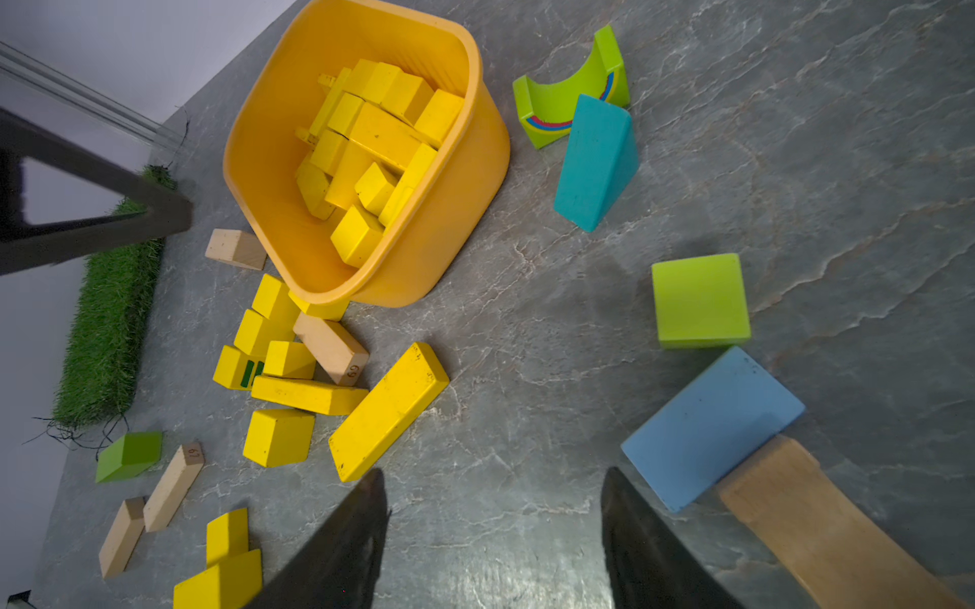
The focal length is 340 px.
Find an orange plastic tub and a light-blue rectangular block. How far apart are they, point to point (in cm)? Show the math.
Orange plastic tub: at (340, 32), depth ≈ 26.8 cm
Light-blue rectangular block: at (736, 407), depth ≈ 12.8 cm
Gap across the image ≈ 31.2 cm
Depth gap = 26.8 − 12.8 = 14.0 cm
Total distance = √(gap across the image² + depth gap²) = √(31.2² + 14.0²) = 34.2 cm
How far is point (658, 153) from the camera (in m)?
0.180
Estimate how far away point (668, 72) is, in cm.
18.7
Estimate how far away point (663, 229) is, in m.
0.170
